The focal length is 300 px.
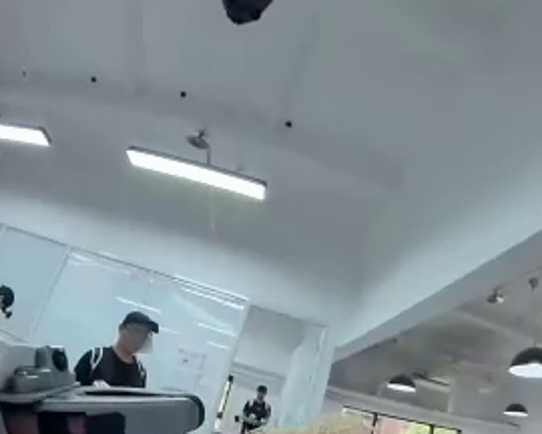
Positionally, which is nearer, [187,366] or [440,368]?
[187,366]

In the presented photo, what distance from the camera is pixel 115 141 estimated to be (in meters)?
3.73

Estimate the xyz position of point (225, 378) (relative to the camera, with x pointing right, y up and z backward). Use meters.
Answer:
(-0.523, -1.619, -2.843)

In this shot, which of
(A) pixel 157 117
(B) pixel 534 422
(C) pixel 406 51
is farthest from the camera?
(B) pixel 534 422

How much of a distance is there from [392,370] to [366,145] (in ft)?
15.20

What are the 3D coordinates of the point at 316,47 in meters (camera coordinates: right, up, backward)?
(0.314, 1.382, -2.466)

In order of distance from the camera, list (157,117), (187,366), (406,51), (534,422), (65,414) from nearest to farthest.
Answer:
1. (65,414)
2. (406,51)
3. (187,366)
4. (157,117)
5. (534,422)

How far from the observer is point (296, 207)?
367.5 centimetres

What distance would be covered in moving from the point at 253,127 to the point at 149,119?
3.692 feet

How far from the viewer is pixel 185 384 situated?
108.93 inches

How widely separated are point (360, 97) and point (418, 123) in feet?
1.80

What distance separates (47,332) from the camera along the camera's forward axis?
291.7 cm

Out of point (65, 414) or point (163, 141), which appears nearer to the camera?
point (65, 414)

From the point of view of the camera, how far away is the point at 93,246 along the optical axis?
3.48m

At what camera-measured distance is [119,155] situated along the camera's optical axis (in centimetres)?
390.5

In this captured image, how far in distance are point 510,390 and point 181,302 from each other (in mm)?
7358

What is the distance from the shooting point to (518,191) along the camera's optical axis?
1186 mm

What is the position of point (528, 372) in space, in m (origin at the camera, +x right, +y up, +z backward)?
(2.564, -1.375, -2.049)

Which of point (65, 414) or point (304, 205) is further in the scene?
point (304, 205)

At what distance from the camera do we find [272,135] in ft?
10.35

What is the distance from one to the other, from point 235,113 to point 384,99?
1421 millimetres

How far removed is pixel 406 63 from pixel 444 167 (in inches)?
34.64

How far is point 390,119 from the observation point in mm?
2663
